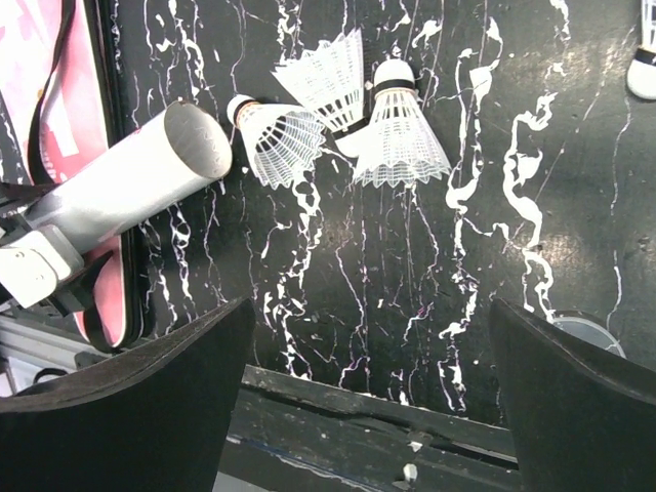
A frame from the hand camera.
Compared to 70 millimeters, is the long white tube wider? No.
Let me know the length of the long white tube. 149 millimeters.
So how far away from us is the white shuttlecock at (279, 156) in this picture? 340 millimeters.
